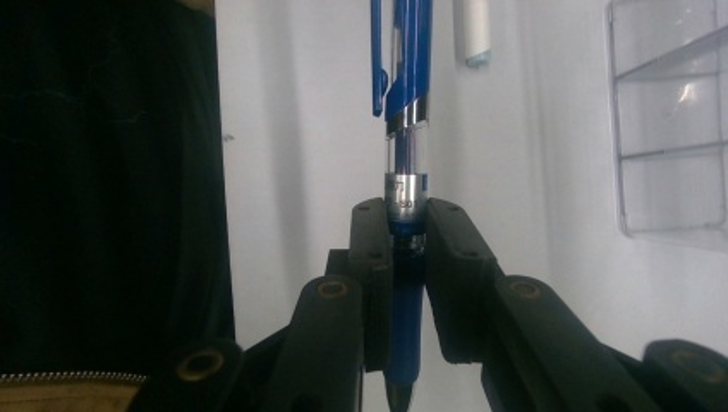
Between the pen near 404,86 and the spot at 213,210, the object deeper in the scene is the spot at 213,210.
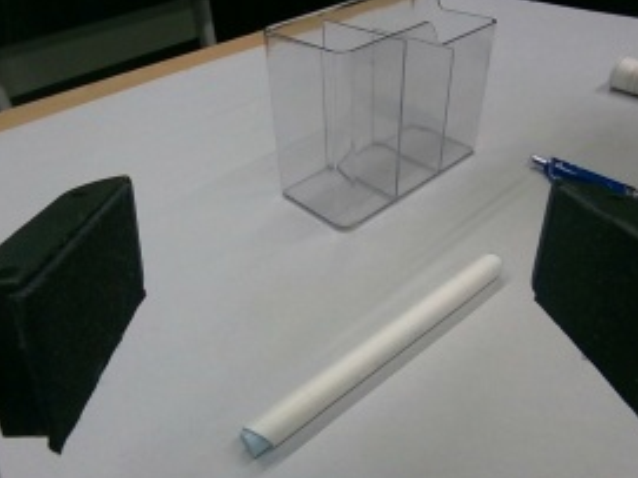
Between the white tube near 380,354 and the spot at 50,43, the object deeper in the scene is the spot at 50,43.
